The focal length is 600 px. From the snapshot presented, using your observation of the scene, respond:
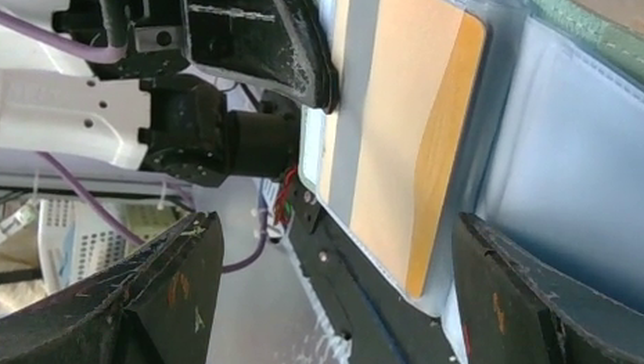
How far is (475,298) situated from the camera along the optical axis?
122mm

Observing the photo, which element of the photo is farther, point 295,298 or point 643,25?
point 295,298

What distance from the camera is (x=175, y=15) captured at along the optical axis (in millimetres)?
240

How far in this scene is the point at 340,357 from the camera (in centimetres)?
47.7

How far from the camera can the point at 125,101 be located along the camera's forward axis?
487mm

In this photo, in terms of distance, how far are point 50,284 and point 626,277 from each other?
3.876 feet

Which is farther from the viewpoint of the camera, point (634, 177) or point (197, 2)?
point (197, 2)

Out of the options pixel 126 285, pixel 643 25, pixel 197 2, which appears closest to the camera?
pixel 126 285

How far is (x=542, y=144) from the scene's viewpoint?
0.403 feet

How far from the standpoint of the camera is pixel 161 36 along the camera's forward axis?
9.32 inches

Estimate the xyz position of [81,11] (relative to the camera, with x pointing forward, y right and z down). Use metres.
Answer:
(0.336, -0.135, -0.096)

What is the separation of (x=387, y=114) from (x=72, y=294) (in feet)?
0.30

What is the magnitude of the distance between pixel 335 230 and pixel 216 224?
35.7 cm

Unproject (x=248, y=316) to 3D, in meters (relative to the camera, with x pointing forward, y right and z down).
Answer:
(0.670, -0.079, 0.146)

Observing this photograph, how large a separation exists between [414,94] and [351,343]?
34.8cm

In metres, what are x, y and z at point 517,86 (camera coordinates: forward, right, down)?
(0.126, 0.042, -0.021)

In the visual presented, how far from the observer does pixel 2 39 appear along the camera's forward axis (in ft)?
1.13

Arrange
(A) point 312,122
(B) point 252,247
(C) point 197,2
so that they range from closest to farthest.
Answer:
(A) point 312,122 < (C) point 197,2 < (B) point 252,247

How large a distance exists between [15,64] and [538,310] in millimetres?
363

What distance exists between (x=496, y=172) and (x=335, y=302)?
0.36 metres

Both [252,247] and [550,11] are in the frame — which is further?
[252,247]

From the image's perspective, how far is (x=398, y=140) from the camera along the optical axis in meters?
0.16

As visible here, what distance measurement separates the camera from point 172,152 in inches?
19.82
